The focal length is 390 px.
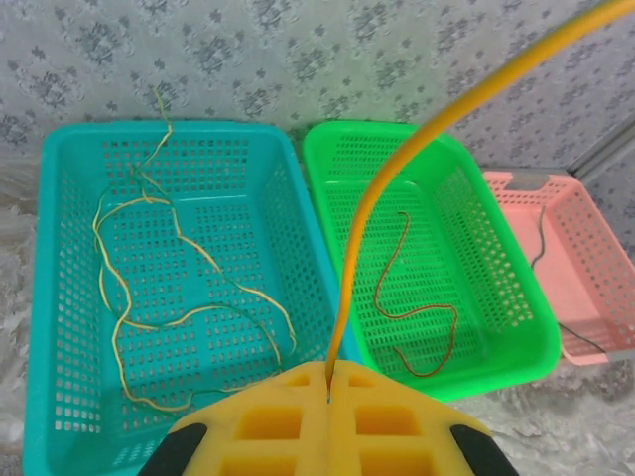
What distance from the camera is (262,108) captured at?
0.527 meters

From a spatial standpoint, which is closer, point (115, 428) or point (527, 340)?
point (115, 428)

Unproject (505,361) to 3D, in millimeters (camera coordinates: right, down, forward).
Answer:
(231, 155, 488)

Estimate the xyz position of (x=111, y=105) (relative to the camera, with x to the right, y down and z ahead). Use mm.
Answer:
(-257, -162, 471)

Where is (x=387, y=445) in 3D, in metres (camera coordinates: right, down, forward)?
(0.010, 0.031, 0.058)

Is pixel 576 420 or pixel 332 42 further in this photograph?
pixel 576 420

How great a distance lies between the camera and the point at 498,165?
30.66 inches

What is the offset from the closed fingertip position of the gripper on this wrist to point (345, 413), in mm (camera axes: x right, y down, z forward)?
(3, -5, -25)

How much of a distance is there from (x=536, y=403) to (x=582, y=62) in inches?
19.83

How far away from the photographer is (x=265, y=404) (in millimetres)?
71

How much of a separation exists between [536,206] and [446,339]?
0.340 metres

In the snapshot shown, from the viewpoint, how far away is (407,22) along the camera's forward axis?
46.2 cm

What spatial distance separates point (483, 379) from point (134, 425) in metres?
0.351

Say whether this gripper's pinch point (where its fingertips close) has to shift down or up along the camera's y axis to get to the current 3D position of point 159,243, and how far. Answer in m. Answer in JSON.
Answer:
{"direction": "up", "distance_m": 0.029}

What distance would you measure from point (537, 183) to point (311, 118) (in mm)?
390

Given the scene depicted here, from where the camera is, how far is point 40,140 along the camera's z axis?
0.490m

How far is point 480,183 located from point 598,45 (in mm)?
267

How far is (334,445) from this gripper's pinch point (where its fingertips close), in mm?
35

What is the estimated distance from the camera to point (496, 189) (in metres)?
0.629

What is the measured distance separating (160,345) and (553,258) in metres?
0.620

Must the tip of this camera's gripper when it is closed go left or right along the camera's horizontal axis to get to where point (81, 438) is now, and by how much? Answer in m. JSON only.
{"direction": "left", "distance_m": 0.199}

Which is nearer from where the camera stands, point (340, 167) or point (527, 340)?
point (527, 340)

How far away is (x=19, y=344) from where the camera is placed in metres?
0.385

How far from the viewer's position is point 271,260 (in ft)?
1.660

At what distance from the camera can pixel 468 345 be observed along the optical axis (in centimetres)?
52.1

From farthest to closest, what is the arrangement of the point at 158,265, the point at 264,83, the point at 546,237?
the point at 546,237 → the point at 264,83 → the point at 158,265

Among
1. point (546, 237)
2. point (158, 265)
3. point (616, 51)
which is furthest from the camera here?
point (546, 237)
